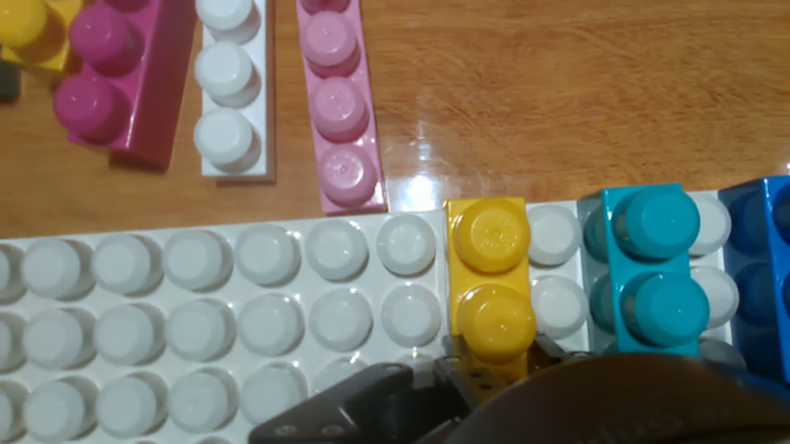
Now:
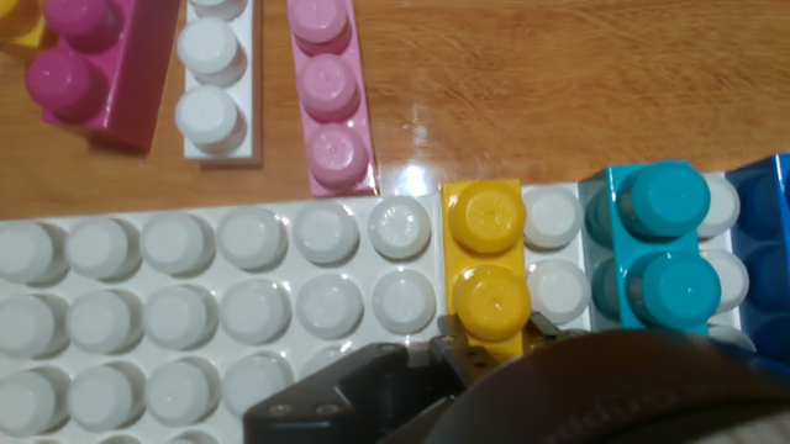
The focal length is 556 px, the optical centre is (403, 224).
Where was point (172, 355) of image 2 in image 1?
[192, 366]
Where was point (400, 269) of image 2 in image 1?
[407, 284]
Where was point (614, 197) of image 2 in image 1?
[609, 219]
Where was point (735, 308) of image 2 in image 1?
[726, 323]
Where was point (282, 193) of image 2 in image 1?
[294, 207]
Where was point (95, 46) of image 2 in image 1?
[117, 70]
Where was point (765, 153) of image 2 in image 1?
[756, 172]
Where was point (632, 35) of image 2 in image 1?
[630, 54]
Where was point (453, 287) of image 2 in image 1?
[458, 307]
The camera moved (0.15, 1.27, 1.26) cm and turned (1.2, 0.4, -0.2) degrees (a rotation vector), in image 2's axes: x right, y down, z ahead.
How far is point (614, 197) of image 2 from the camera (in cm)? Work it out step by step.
Same point in image 1: (609, 219)
Lens distortion: small
With the camera's turn undone = (609, 219) rotated by (-1.2, -0.4, 0.2) degrees = (605, 231)
Parallax in y = 231 - 197 = 34 px
Pixels from centre = 231 - 224 = 7 px
Depth = (focal length · move down - pixels from centre · move ahead) / parallax = (556 · 1.27 - 7 · 1.26) / 34 = (706.12 - 8.82) / 34 = 697.3 / 34 = 20.5 cm
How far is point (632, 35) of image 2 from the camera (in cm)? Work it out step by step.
Same point in image 1: (630, 54)
Lens distortion: small
With the camera's turn undone = (630, 54) rotated by (-1.2, -0.4, 0.2) degrees = (625, 68)
Parallax in y = 68 - 35 = 33 px
Pixels from centre = 68 - 224 = -156 px
Depth = (focal length · move down - pixels from centre · move ahead) / parallax = (556 · 1.27 - (-156) · 1.26) / 33 = (706.12 - (-196.56)) / 33 = 902.68 / 33 = 27.4 cm
